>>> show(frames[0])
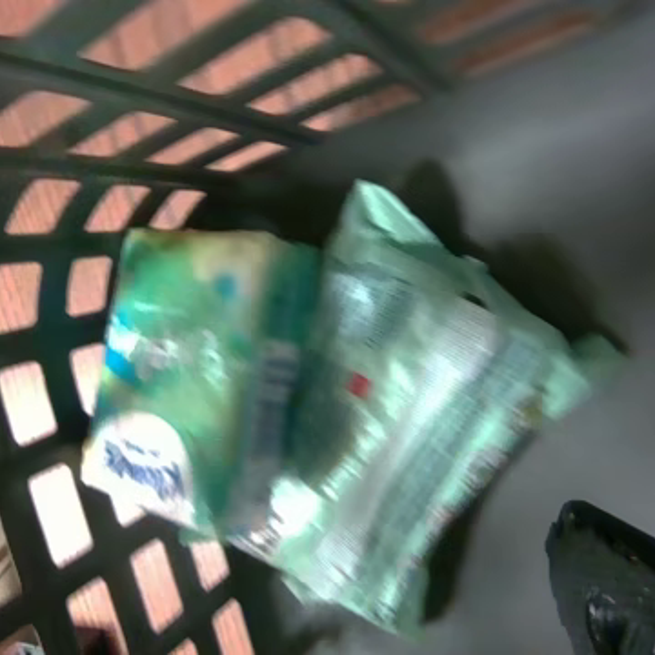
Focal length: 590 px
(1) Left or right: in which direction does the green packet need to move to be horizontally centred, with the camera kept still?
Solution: right
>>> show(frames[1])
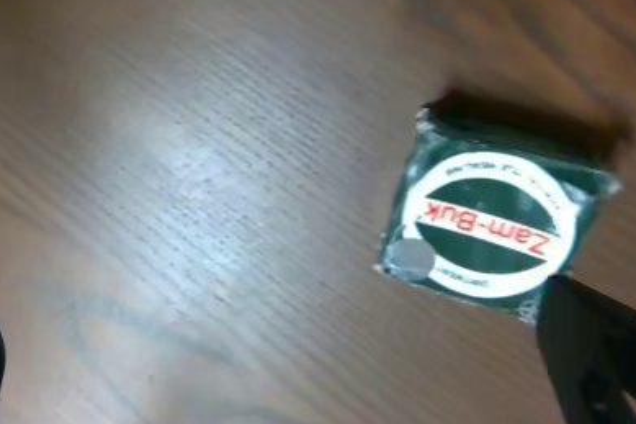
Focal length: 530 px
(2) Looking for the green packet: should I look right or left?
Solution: right
